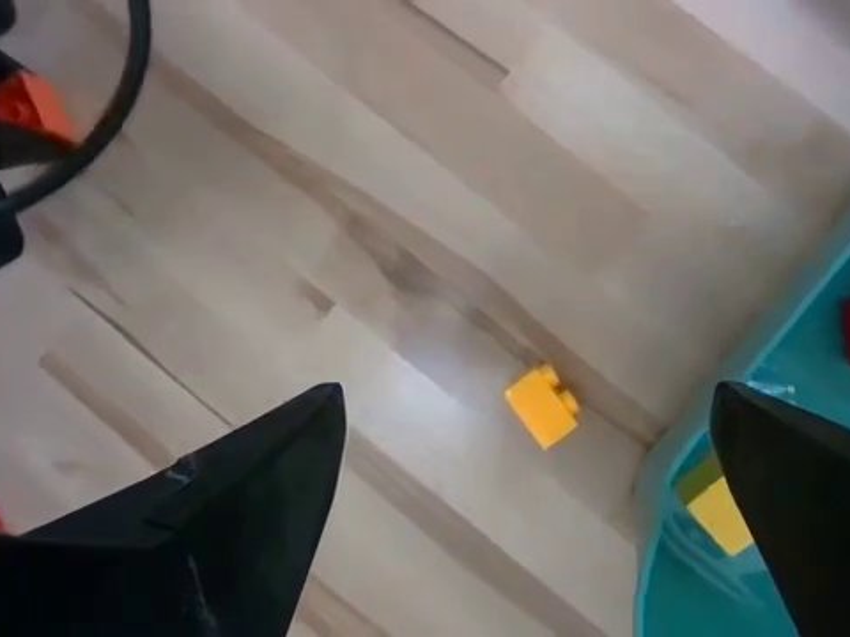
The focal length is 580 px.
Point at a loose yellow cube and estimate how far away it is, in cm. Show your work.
Position in the image: (542, 406)
Edge pixels: (523, 375), (567, 435)
Size in the image = sqrt((567 - 523)^2 + (435 - 375)^2) = 74 px
Physical size ≈ 3.3 cm
Distance = focal length * physical size / size in the image = 580 * 3.3 / 74 = 25.9 cm
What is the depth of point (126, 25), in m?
0.303
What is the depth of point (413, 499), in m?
0.295
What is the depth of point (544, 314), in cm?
28.7
